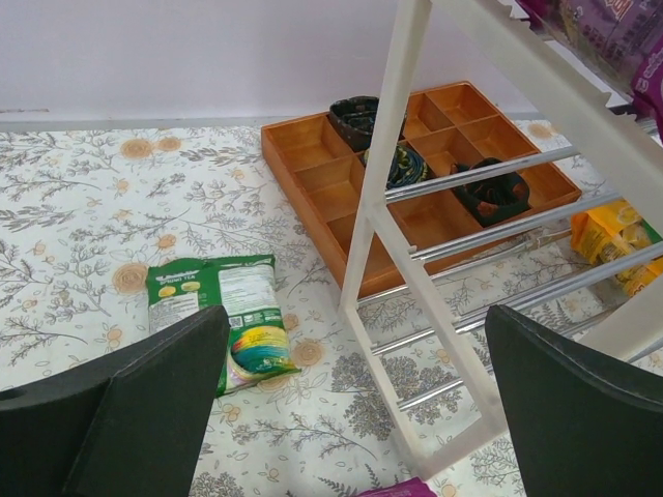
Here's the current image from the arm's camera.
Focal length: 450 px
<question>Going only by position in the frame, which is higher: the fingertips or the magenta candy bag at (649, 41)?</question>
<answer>The magenta candy bag at (649, 41) is higher in the frame.</answer>
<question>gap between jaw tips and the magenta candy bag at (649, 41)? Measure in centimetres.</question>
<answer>The magenta candy bag at (649, 41) is 12.0cm away.</answer>
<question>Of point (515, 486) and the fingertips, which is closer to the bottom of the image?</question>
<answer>Point (515, 486) is closer to the bottom edge than the fingertips.</answer>
